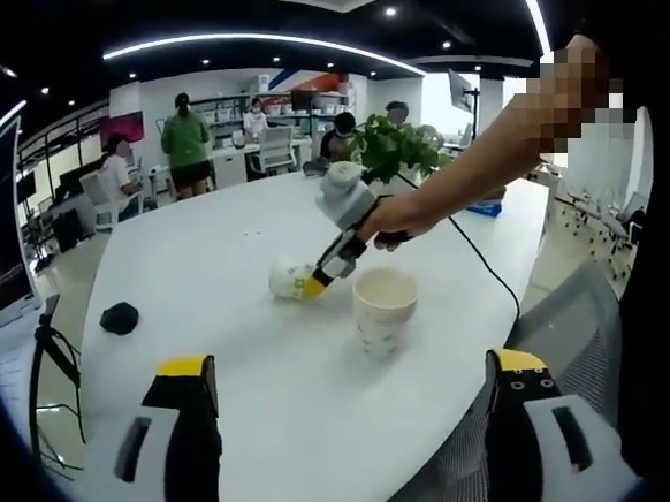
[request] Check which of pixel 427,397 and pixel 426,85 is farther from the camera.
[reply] pixel 426,85
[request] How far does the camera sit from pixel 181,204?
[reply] around 0.904 m
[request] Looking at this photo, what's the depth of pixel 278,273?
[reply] around 0.380 m
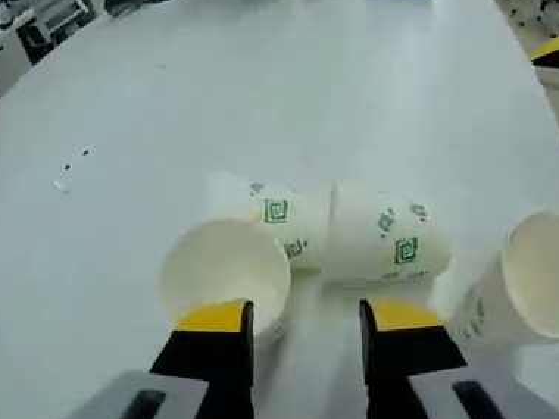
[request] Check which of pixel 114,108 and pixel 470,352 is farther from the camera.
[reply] pixel 114,108
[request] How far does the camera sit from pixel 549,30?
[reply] around 1.774 m
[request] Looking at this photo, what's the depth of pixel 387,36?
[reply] around 0.430 m
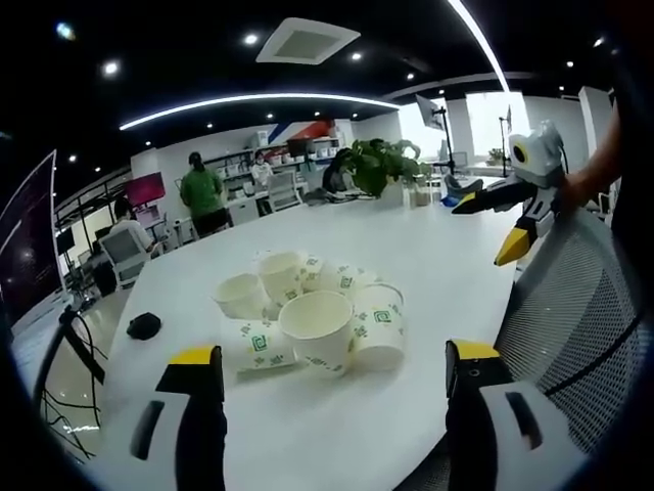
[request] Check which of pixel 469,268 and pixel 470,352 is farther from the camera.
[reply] pixel 469,268
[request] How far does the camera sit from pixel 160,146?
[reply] around 3.424 m
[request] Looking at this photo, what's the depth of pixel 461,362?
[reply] around 0.074 m
